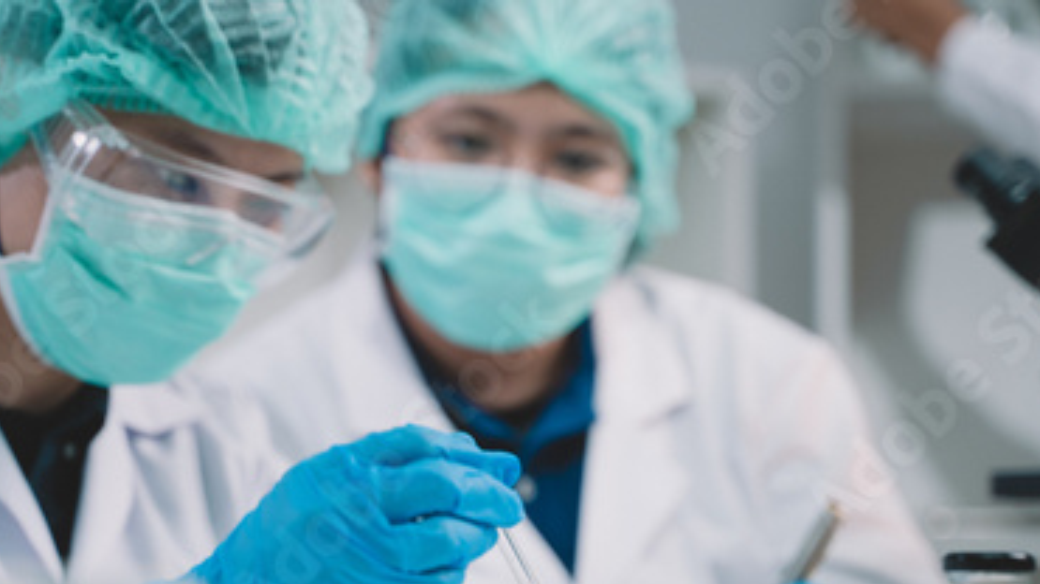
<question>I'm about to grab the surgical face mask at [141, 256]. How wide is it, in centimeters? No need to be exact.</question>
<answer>Approximately 15 centimeters.</answer>
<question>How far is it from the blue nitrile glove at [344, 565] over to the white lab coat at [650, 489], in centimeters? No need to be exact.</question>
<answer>Approximately 49 centimeters.</answer>
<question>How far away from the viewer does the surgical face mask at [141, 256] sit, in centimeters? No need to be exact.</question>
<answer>Approximately 103 centimeters.</answer>
